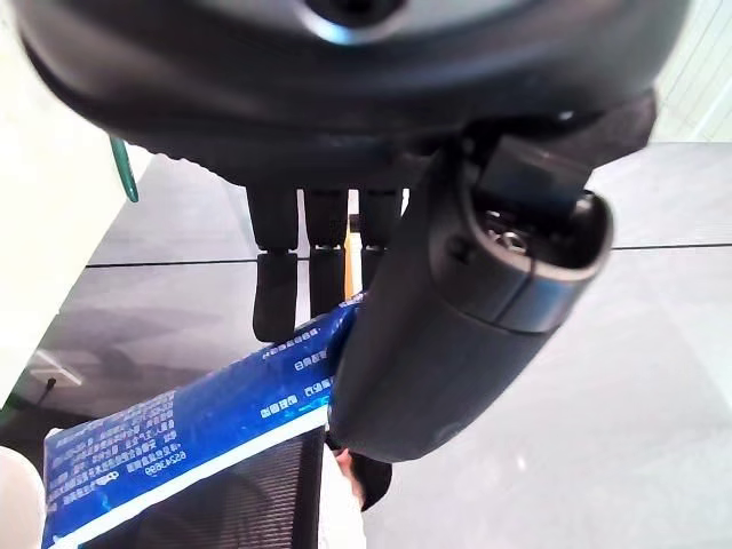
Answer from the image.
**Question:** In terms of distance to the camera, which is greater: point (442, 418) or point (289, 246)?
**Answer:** Point (289, 246).

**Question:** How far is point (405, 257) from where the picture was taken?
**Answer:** 6.0 centimetres.

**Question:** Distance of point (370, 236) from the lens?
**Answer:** 15.3 centimetres.

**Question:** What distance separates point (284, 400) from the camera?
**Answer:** 10.9 centimetres.

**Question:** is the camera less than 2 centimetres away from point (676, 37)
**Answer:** No.

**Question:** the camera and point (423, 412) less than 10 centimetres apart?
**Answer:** Yes.

